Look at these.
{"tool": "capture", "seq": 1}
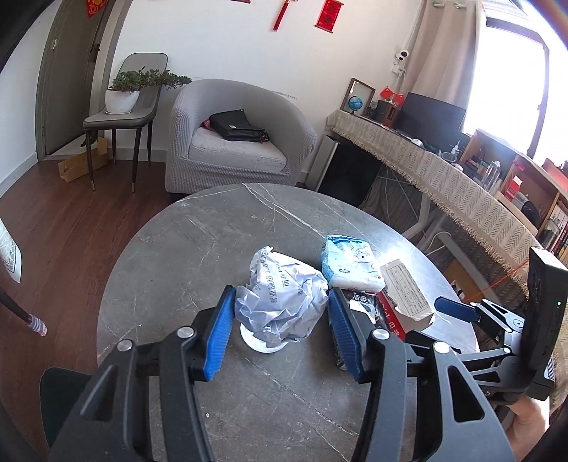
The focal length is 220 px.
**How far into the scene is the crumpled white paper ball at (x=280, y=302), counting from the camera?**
9.8 cm

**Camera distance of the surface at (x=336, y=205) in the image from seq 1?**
39.1 cm

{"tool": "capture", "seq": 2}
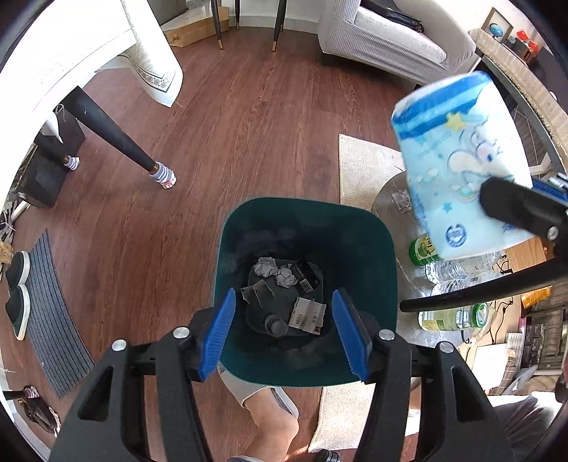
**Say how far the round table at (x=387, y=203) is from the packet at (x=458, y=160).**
43.1 cm

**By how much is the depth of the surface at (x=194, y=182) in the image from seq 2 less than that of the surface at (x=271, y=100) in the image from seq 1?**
59.4 cm

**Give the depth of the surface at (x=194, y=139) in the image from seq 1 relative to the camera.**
89.0 cm

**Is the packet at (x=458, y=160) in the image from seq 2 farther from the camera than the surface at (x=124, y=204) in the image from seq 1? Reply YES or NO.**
NO

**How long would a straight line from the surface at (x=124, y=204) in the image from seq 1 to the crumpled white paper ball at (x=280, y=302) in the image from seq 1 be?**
120.6 cm

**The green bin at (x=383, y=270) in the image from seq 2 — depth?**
27.9 cm

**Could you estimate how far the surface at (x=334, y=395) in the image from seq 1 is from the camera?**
13.0 cm

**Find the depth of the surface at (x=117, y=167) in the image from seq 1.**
117.5 cm

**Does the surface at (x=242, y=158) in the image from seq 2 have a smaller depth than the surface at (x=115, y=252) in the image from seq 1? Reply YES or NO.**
YES

